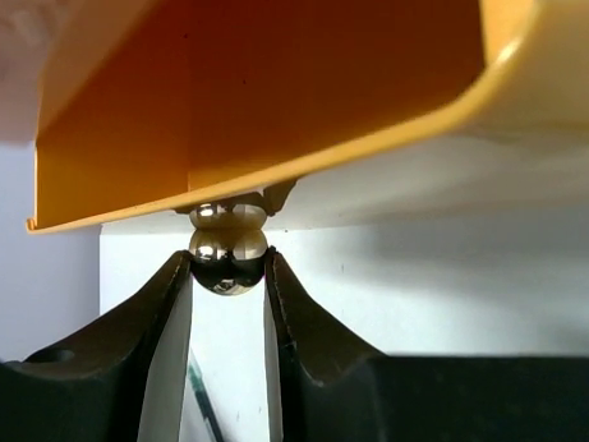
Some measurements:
From the camera, how far is the yellow drawer near (380, 49) (inches)? Tell me briefly.
Answer:
Close to 6.7 in.
How far is the spot at pixel (436, 344) to the yellow drawer near (380, 49) (inches)? Tell me briefly.
Answer:
It's about 5.9 in.
Of the two, the spot at pixel (152, 119) and the spot at pixel (578, 233), which one is farther back? Tell me briefly.
Answer:
The spot at pixel (152, 119) is farther.
Depth estimate for the spot at pixel (510, 251), please. Use inches. Tell me briefly.
Answer:
Somewhere near 8.6 in.
what is distance of the spot at pixel (473, 299) to the camera
Use inches. Tell me briefly.
Answer:
The spot at pixel (473, 299) sits about 9.2 in away.
What's farther from the viewpoint: the spot at pixel (93, 102) or the spot at pixel (343, 187)? Tell me briefly.
Answer:
The spot at pixel (93, 102) is the more distant one.
Distance of the spot at pixel (436, 344) from the lens (inches)? Tell me briefly.
Answer:
9.9 in, roughly.
